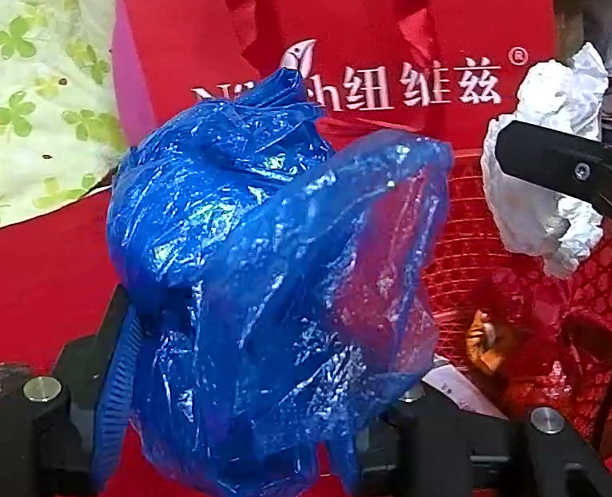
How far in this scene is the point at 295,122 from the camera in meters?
0.116

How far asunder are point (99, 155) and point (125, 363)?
88.2 cm

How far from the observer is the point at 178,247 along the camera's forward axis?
8.9 cm

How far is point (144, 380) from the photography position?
0.096 metres

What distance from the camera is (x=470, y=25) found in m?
0.320

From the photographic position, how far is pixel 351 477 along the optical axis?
0.078m

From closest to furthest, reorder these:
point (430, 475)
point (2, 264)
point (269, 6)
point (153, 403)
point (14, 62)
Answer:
1. point (430, 475)
2. point (153, 403)
3. point (269, 6)
4. point (2, 264)
5. point (14, 62)

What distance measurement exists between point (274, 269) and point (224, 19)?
34.0cm

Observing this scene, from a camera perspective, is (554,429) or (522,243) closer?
(554,429)

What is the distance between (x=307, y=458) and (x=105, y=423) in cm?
3.9

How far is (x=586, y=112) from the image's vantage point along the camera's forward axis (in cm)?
14.2

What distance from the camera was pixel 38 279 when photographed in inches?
22.54

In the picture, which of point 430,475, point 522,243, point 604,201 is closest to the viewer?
point 430,475

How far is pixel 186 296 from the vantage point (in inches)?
3.48

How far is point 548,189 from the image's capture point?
15.2 centimetres

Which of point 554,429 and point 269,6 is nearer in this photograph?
point 554,429

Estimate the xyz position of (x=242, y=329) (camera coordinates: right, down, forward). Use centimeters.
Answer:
(-1.0, 1.3, 7.5)

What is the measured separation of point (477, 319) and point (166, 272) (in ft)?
1.032

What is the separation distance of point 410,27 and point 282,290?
0.301m

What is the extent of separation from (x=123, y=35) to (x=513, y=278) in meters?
0.585

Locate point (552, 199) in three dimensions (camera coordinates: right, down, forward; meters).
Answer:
(0.085, -0.013, 0.152)

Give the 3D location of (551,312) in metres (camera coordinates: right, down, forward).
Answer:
(0.170, 0.048, 0.306)

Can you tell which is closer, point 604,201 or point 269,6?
point 604,201
